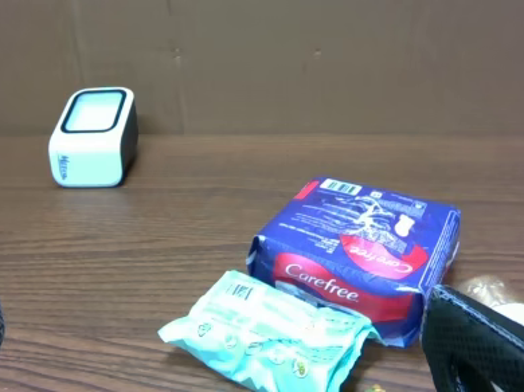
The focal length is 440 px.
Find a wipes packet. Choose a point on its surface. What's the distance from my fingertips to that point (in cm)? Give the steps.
Where the fingertips would meet: pixel (208, 308), depth: about 9.5 cm
Wipes packet: pixel (281, 344), depth: about 27.1 cm
Ahead = object depth - fingertip depth = 27.1 - 9.5 = 17.6 cm
Right of the fingertips: about 4.5 cm
Down from the fingertips: about 8.7 cm
Straight-line distance = sqrt(ahead^2 + right^2 + down^2) = sqrt(17.6^2 + 4.5^2 + 8.7^2) = 20.1 cm
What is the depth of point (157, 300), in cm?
35.1
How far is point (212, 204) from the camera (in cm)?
47.2
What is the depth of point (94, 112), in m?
0.56
